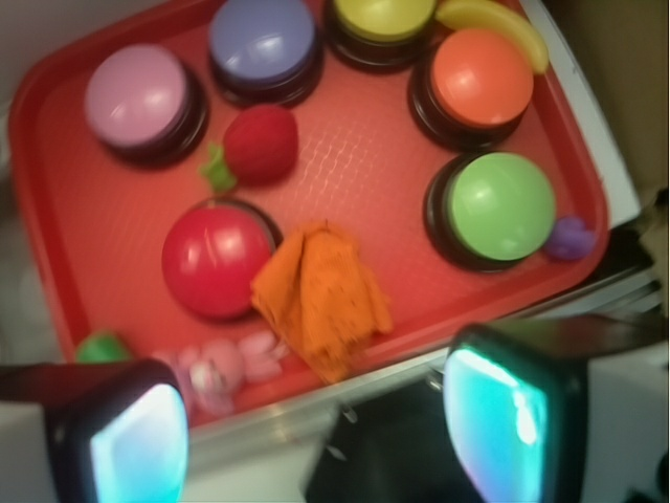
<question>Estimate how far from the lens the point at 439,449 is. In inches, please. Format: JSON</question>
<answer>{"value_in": 8.9}</answer>
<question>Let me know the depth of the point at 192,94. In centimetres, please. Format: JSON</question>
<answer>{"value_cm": 23.2}</answer>
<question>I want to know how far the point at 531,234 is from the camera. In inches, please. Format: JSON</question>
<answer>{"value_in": 8.5}</answer>
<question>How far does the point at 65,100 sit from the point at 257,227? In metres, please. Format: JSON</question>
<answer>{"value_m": 0.191}</answer>
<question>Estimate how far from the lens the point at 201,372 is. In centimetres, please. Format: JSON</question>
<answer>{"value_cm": 22.3}</answer>
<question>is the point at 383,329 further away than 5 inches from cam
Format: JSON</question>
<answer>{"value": true}</answer>
